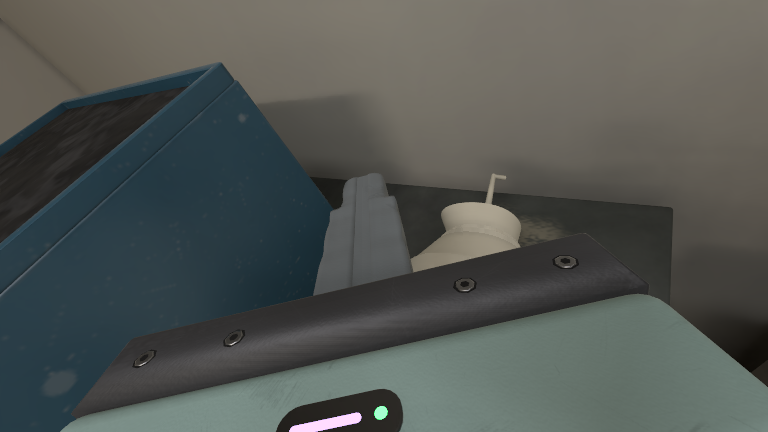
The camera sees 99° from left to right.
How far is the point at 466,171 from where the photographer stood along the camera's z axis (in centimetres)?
50.3

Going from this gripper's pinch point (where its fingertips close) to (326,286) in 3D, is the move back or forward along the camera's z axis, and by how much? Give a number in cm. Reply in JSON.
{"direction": "back", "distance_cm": 8.8}

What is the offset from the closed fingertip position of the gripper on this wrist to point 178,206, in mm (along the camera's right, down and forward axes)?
(-144, 5, 61)

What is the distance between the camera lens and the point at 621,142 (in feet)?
1.179

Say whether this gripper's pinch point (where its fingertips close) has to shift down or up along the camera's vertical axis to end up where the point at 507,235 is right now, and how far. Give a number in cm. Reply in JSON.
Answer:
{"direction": "down", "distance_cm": 3.0}

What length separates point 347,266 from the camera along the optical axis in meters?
0.104

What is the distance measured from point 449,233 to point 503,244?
5.0 centimetres

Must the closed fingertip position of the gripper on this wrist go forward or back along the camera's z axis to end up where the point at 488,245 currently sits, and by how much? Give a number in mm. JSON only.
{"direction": "forward", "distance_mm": 93}

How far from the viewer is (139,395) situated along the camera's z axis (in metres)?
0.063

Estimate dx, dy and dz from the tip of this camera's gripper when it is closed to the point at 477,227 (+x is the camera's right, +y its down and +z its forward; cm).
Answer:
(9.6, 2.2, 12.3)

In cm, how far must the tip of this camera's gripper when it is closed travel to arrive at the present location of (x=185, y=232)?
15.9

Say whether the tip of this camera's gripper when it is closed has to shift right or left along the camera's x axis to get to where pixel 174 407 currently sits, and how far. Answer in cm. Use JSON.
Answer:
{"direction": "left", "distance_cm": 2.8}

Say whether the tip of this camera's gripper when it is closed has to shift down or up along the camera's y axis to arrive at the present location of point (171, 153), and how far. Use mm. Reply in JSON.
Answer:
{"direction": "up", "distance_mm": 33}

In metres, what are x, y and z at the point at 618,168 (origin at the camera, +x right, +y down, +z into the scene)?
(0.273, -0.055, 0.386)

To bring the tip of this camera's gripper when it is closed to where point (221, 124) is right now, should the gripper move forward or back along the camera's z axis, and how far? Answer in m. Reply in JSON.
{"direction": "forward", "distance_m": 0.079}

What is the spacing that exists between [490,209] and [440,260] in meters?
0.089

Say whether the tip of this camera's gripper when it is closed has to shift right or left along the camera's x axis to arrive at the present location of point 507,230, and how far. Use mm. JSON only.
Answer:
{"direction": "right", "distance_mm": 126}

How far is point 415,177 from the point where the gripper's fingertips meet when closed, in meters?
0.395

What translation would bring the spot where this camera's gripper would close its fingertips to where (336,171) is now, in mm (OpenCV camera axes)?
(-88, -79, 487)
